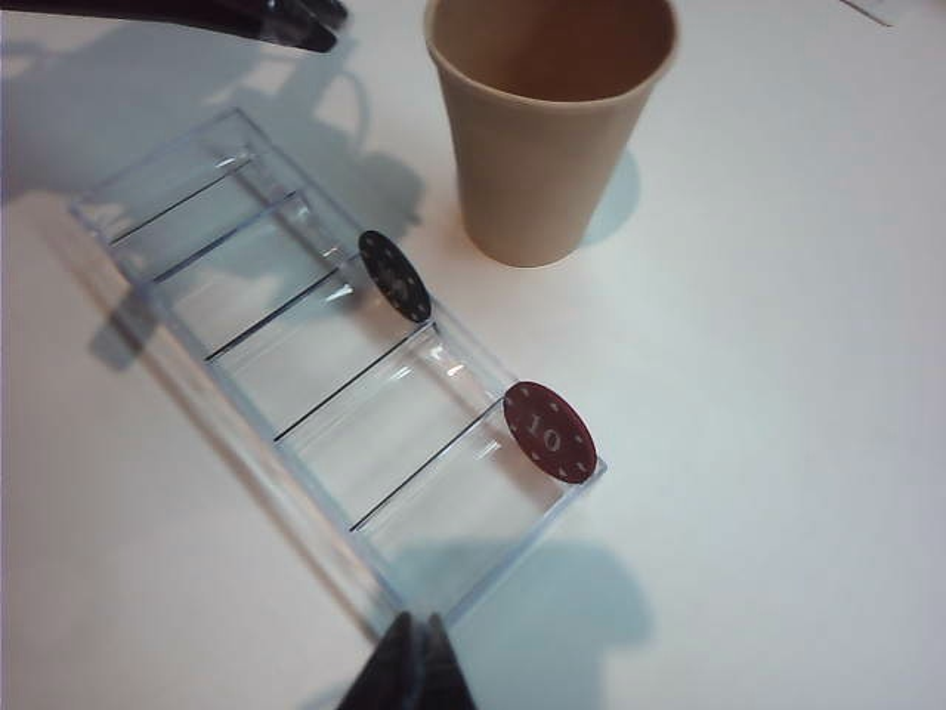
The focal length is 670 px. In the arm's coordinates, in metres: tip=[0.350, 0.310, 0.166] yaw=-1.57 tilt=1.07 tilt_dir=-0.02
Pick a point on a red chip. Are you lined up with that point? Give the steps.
Red chip: pixel (550, 432)
Spot straight below the gripper: (436, 680)
Offset right in the picture ≈ 0.033 m
Offset up in the picture ≈ 0.070 m
Picture right, in the arm's axes = (cos(yaw), sin(yaw)) = (cos(-1.57), sin(-1.57)) = (0.001, -1.000)
Picture up, in the arm's axes = (-sin(yaw), cos(yaw)) = (1.000, 0.001)
Move = offset right * picture right + offset up * picture up = 0.033 * (0.001, -1.000) + 0.070 * (1.000, 0.001) = (0.070, -0.033) m
New position = tip + move = (0.350, 0.310) + (0.070, -0.033) = (0.420, 0.277) m
Length of the move = sqrt(0.070^2 + (-0.033)^2) = 0.077 m
Lined up (within 0.02 m)? 0.077 >= 0.02, so no
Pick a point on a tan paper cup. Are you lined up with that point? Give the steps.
Tan paper cup: pixel (547, 80)
Spot straight below the gripper: (436, 680)
Offset right in the picture ≈ 0.031 m
Offset up in the picture ≈ 0.204 m
Picture right, in the arm's axes = (cos(yaw), sin(yaw)) = (cos(-1.57), sin(-1.57)) = (0.001, -1.000)
Picture up, in the arm's axes = (-sin(yaw), cos(yaw)) = (1.000, 0.001)
Move = offset right * picture right + offset up * picture up = 0.031 * (0.001, -1.000) + 0.204 * (1.000, 0.001) = (0.204, -0.031) m
New position = tip + move = (0.350, 0.310) + (0.204, -0.031) = (0.554, 0.279) m
Length of the move = sqrt(0.204^2 + (-0.031)^2) = 0.206 m
Lined up (within 0.02 m)? 0.206 >= 0.02, so no
